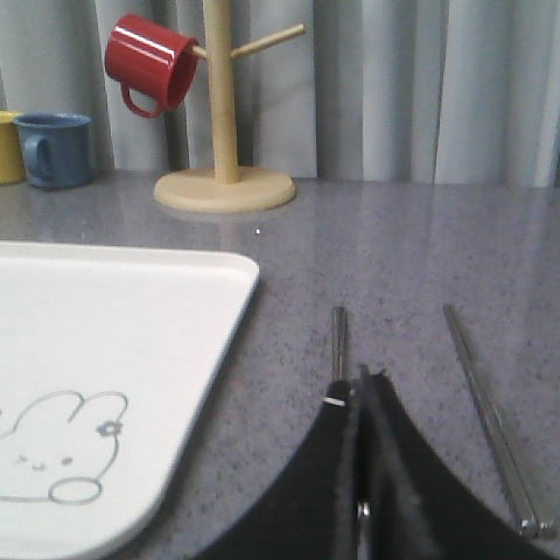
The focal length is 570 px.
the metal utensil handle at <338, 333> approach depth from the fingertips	222 millimeters
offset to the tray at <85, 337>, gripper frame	161 millimeters to the left, 88 millimeters down and 206 millimeters forward
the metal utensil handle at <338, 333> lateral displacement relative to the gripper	12 millimeters to the left
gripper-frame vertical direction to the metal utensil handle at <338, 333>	down
